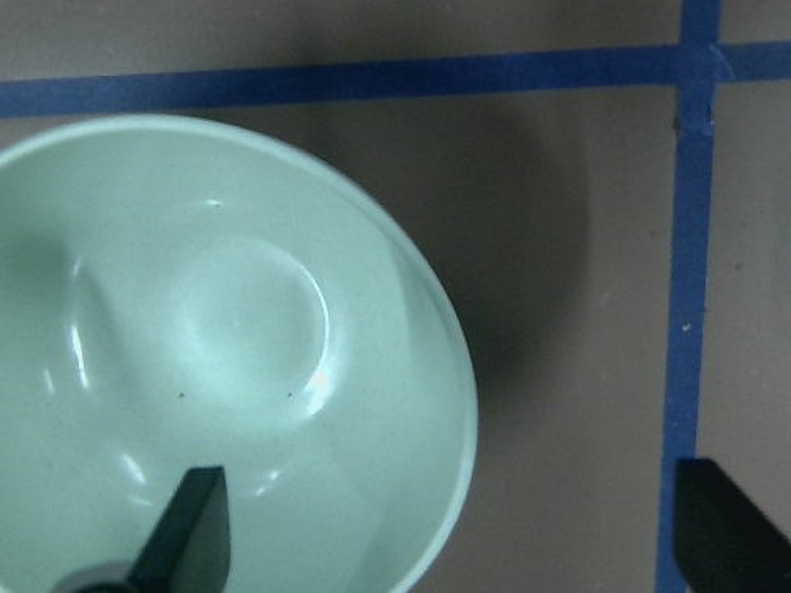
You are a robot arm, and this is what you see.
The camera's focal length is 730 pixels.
Gripper needs to go left or right to reach the green bowl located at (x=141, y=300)?
a. right
b. left
=> b
What's the image-vertical offset of the green bowl from the gripper's line in the wrist camera?
a. up by 1 in
b. down by 1 in
=> a
